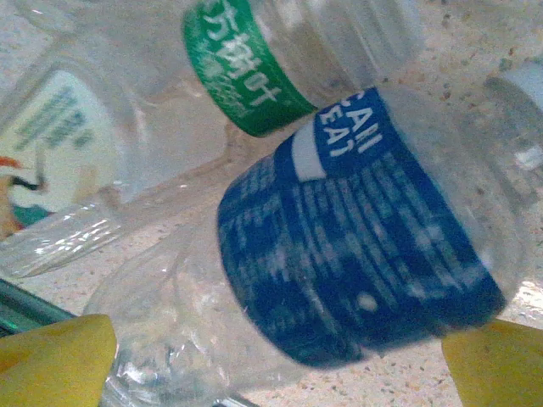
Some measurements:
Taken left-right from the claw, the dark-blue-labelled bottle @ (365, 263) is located 1.6 cm right.
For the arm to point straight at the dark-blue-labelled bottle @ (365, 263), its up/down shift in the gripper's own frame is 3.6 cm up.
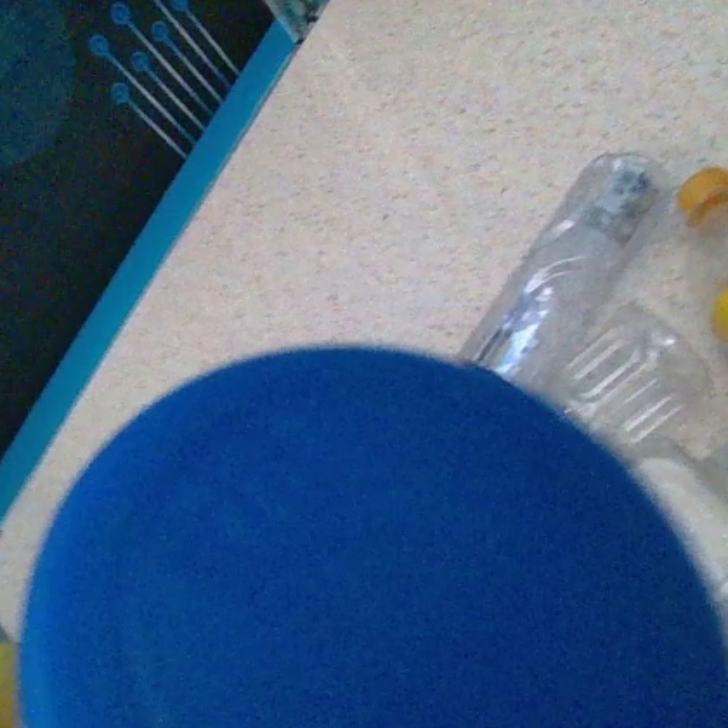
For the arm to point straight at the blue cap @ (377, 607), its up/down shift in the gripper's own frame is 3.1 cm up.
